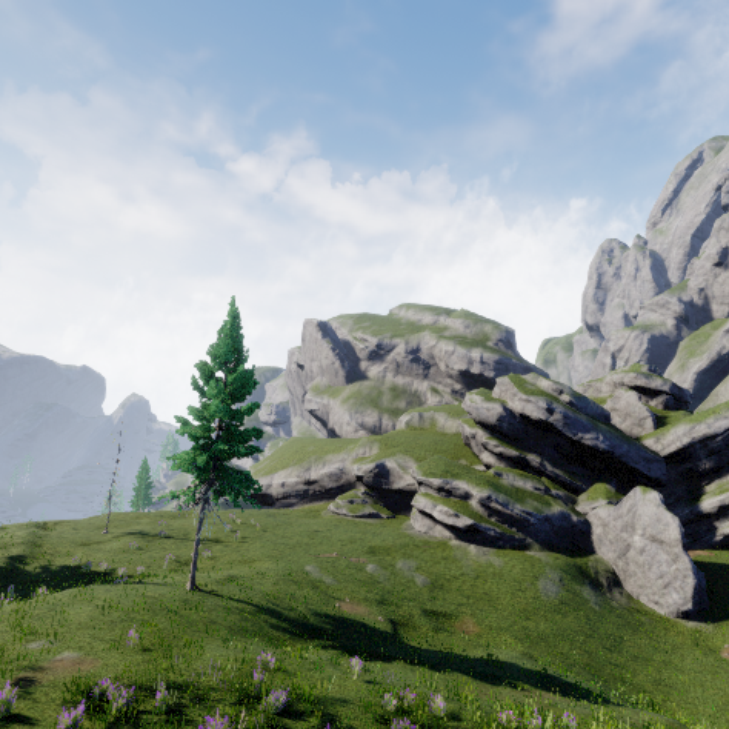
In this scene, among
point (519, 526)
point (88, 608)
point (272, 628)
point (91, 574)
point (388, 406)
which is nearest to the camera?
point (88, 608)

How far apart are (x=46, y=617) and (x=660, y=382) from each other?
5787 centimetres

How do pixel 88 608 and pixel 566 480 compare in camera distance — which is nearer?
pixel 88 608

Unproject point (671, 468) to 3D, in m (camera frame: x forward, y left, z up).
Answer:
(47.24, -28.73, -9.78)

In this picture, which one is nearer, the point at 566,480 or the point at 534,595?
the point at 534,595

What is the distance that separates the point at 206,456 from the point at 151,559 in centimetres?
1306

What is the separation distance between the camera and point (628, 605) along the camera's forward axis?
1487 inches

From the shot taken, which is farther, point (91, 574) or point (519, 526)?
point (519, 526)

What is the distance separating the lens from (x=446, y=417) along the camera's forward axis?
6301 centimetres

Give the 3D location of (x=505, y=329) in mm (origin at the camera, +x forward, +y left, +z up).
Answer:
(77884, -22074, 5354)

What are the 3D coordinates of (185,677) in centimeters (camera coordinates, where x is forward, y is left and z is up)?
(1607, 578, -1008)

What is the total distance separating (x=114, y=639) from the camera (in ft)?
59.2

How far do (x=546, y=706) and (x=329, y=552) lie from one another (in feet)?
64.5

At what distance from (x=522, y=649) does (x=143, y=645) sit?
2068 centimetres

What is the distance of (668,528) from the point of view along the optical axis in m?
38.5

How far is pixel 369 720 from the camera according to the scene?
1518 centimetres

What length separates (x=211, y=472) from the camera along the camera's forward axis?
2589 cm

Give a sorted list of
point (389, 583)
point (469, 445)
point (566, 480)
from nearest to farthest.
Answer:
1. point (389, 583)
2. point (566, 480)
3. point (469, 445)

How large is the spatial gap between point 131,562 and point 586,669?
28109 mm

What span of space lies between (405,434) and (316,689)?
44.4 metres

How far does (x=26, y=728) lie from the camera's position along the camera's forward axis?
12.6 m

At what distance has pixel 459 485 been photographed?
4450 cm

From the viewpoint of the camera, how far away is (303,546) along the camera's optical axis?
3796cm
